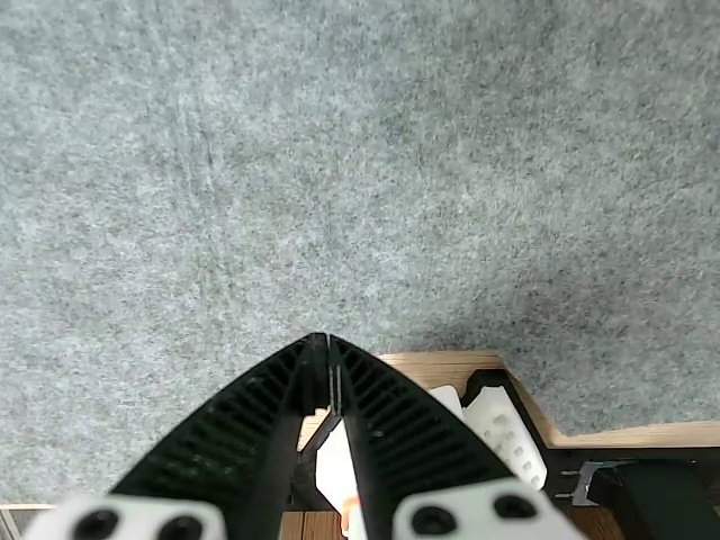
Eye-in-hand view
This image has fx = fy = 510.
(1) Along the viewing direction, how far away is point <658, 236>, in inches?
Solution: 7.8 inches
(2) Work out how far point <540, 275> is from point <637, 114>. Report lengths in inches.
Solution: 2.7 inches
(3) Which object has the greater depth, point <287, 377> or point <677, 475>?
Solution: point <677, 475>
